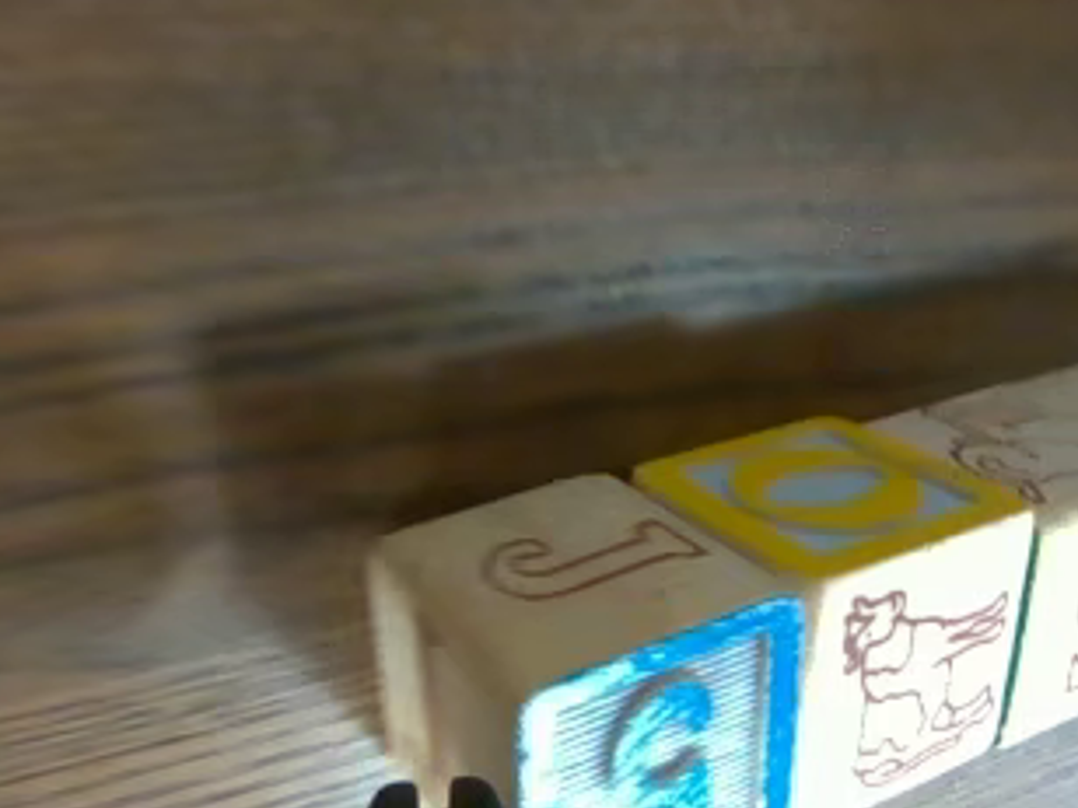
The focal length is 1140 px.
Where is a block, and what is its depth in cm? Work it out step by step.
Location: (897, 536)
Edges: (801, 426), (954, 768)
Span in the image = √((954 − 801)² + (768 − 426)²) = 375 px
Real span ≈ 4.0 cm
Distance from the camera = focal length × real span / span in the image = 1140 × 4.0 / 375 = 12.2 cm
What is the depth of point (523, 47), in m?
0.106
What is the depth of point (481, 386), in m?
0.116
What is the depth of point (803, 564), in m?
0.108
